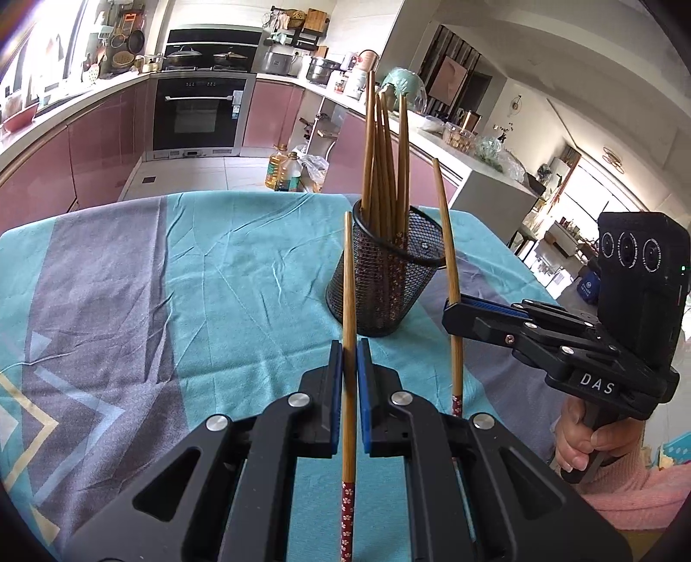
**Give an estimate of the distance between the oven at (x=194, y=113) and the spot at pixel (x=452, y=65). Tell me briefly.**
Estimated: 3.18 m.

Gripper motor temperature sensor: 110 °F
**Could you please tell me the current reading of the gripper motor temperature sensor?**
The gripper motor temperature sensor reads 110 °F.

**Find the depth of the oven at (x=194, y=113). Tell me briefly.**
The camera is 1.57 m from the oven at (x=194, y=113).

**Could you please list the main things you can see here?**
I can see chopsticks, a black mesh holder, a patterned tablecloth, two black grippers, a person's hand, an oven and pink kitchen cabinets.

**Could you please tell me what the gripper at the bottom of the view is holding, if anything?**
It is holding a wooden chopstick with a red patterned end.

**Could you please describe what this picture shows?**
A black gripper holds a wooden chopstick upright over a table with a teal and grey cloth, while a second, hand-held gripper holds another chopstick beside a black mesh holder, with a kitchen in the background.

